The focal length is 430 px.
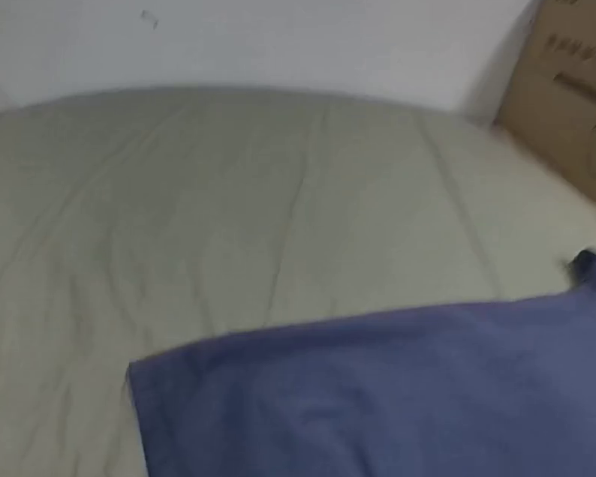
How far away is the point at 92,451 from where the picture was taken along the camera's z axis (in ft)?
0.75

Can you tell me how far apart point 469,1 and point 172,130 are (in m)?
0.79

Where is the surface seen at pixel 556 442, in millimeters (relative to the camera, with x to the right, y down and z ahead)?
(178, 139, 233)

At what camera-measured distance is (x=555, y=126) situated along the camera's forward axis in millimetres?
894

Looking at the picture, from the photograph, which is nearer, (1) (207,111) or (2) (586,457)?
(2) (586,457)

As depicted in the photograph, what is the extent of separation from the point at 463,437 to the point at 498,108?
1.14 meters

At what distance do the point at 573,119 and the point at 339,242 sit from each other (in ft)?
2.45

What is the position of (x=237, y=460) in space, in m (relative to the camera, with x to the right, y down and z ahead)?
(-0.041, 0.122, 0.223)

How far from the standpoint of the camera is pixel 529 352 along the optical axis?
309 millimetres

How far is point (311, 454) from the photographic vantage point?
226mm

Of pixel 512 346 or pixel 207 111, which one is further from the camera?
pixel 207 111

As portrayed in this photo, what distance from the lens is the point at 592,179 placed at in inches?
29.92

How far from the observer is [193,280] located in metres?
0.37

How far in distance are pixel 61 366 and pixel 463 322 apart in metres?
0.32

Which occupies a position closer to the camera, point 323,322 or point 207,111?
point 323,322

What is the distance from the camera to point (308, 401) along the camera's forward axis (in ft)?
0.86

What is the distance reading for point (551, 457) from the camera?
22.2cm

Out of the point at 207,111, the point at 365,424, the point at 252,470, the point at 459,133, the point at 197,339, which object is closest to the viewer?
the point at 252,470

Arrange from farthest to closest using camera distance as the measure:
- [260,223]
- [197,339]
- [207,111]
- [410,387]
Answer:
1. [207,111]
2. [260,223]
3. [197,339]
4. [410,387]

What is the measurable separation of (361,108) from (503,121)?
455 mm

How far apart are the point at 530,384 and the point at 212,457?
24.0cm

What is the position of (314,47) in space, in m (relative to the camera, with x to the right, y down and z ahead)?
(0.012, -0.468, 1.012)

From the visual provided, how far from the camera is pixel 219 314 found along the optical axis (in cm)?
33.6
